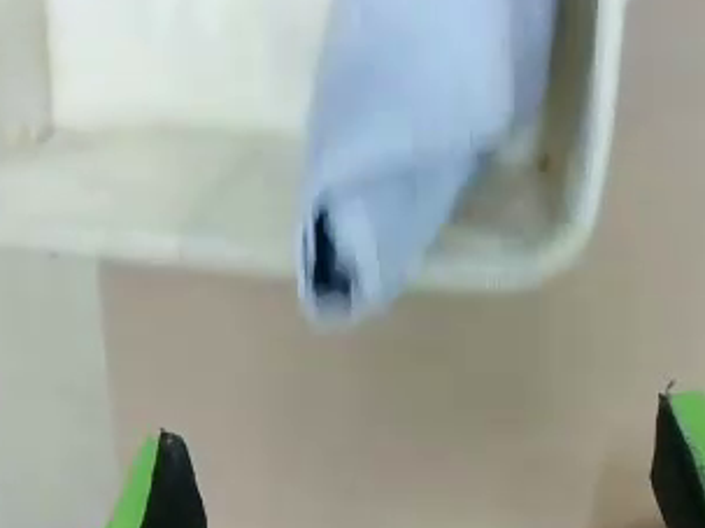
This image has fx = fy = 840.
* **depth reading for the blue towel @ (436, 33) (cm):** 24.5
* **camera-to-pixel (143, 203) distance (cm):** 31.6
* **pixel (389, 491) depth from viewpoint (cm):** 47.7
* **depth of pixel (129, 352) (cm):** 47.4
